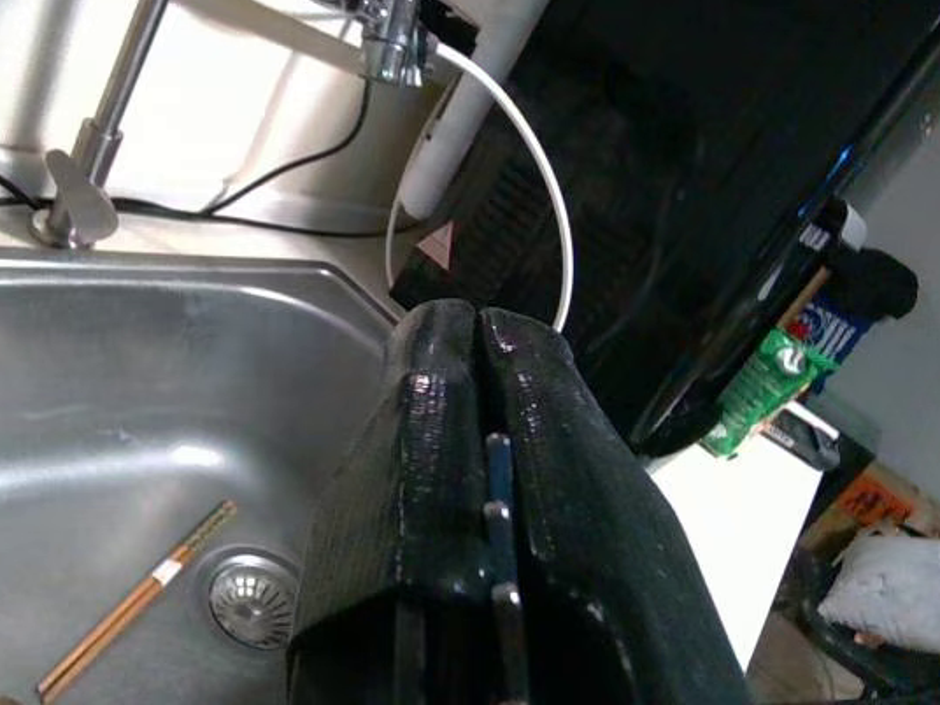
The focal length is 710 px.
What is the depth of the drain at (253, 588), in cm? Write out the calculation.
Actual span ≈ 7.7 cm
Edge pixels: (246, 644), (258, 554)
Apparent span = sqrt((258 - 246)^2 + (644 - 554)^2) = 91 px
Distance = focal length * actual span / apparent span = 710 * 7.7 / 91 = 60.1 cm
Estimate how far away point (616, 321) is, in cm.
60.5
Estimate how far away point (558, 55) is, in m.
0.62
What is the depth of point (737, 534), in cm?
67.3
